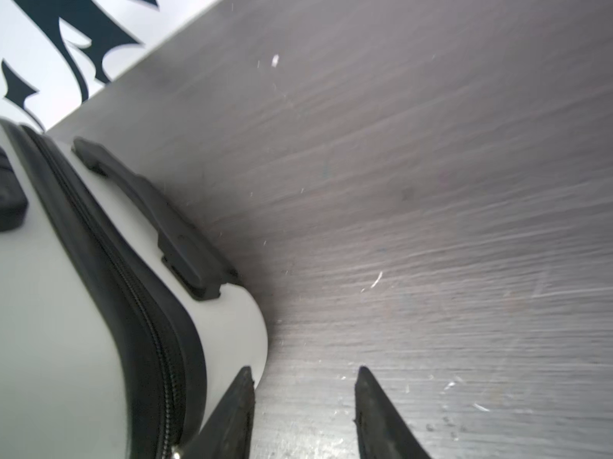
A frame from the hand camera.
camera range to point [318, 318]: 0.200m.
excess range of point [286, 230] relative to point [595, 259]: 0.087m.
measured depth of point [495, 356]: 0.149m.
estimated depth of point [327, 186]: 0.209m.
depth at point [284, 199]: 0.226m.
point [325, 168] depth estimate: 0.212m.
